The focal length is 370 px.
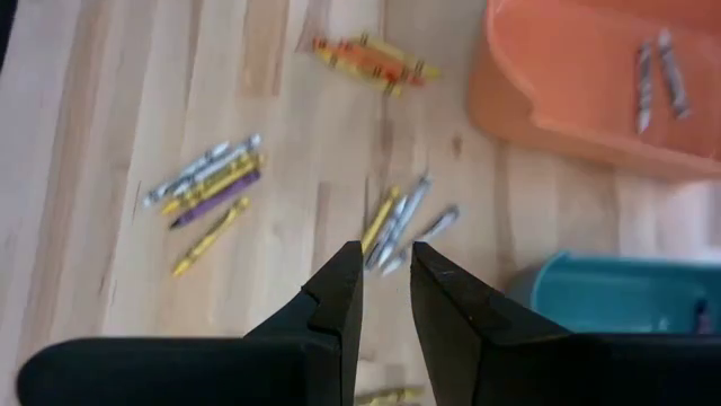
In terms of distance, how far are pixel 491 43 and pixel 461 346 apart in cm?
21.5

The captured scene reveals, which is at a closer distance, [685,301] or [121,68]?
[685,301]

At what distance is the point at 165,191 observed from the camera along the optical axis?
0.33 metres

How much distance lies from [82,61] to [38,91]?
0.05 meters

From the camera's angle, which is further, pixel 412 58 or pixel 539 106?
pixel 412 58

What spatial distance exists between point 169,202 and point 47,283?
126mm

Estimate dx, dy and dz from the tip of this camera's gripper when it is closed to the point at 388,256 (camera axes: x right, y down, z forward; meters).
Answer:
(0.015, 0.031, 0.213)

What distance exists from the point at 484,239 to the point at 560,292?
0.254ft

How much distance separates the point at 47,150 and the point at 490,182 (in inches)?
16.32

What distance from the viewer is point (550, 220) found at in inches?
13.03

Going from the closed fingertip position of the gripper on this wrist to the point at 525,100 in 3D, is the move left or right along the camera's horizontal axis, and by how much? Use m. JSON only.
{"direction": "right", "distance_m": 0.099}

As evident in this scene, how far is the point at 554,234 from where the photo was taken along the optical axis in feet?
1.08

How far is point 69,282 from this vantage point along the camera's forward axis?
321 mm

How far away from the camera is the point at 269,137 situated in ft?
1.13

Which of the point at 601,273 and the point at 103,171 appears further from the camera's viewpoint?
the point at 103,171

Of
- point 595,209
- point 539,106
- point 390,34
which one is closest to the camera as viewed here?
point 539,106

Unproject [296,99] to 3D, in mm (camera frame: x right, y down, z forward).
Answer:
(-59, -96, 350)

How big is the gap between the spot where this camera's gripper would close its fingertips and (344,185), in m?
0.23

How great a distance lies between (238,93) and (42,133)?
189 mm

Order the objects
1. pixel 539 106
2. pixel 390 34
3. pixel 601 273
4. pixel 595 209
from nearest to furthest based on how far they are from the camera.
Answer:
1. pixel 539 106
2. pixel 601 273
3. pixel 595 209
4. pixel 390 34

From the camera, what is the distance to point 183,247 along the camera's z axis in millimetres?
326

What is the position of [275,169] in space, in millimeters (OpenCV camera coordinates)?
(-77, -28, 339)

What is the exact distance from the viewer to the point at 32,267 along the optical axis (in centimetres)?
32.3

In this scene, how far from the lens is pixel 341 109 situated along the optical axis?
34.9 centimetres

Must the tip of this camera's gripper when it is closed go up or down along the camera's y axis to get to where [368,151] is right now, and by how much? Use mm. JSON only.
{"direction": "up", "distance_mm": 64}

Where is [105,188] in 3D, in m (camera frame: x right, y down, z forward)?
(-0.234, -0.011, 0.335)

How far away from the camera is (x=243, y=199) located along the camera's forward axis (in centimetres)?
32.9
